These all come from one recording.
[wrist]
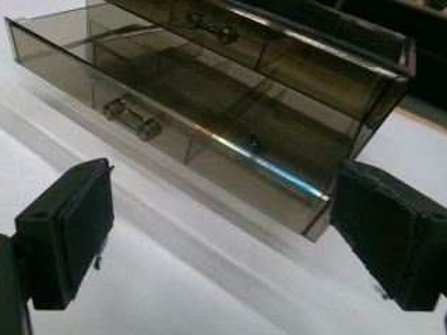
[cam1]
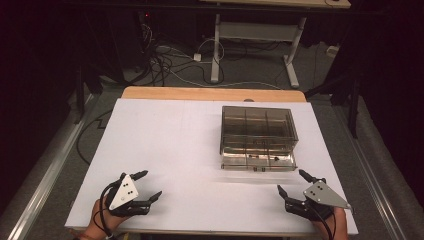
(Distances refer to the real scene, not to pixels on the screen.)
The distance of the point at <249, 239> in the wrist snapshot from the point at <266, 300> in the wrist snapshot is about 1.5in.
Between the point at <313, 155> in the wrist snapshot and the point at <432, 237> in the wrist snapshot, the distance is 5.9in.
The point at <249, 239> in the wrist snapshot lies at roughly 7.5in from the camera.
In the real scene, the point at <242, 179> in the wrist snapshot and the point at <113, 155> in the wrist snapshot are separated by 4.1in, point to point.
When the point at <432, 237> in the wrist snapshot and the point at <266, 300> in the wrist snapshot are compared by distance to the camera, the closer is the point at <432, 237> in the wrist snapshot.
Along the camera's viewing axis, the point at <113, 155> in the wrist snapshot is 8.2in out.
